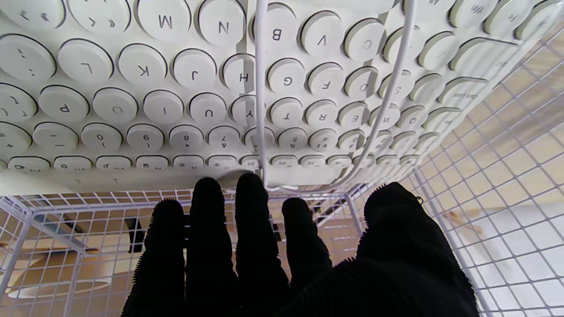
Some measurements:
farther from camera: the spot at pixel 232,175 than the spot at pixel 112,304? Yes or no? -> No
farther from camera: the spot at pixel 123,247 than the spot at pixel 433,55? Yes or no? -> Yes
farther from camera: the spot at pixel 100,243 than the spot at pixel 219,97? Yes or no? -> Yes
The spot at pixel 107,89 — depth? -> Approximately 3.5 in
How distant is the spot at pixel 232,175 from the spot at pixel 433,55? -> Approximately 4.0 in
